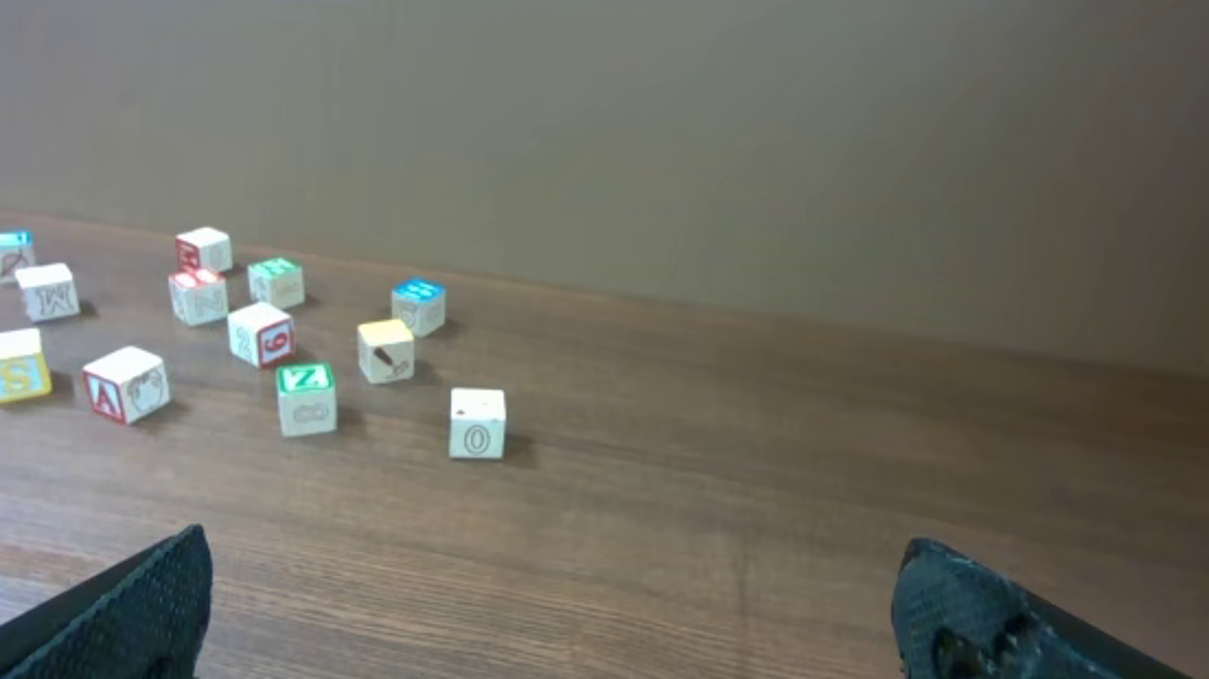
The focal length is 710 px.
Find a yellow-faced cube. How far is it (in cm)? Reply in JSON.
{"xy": [7, 349], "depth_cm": 40.7}
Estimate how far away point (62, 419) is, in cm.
40.1
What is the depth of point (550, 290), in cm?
62.3
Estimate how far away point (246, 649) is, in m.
0.284
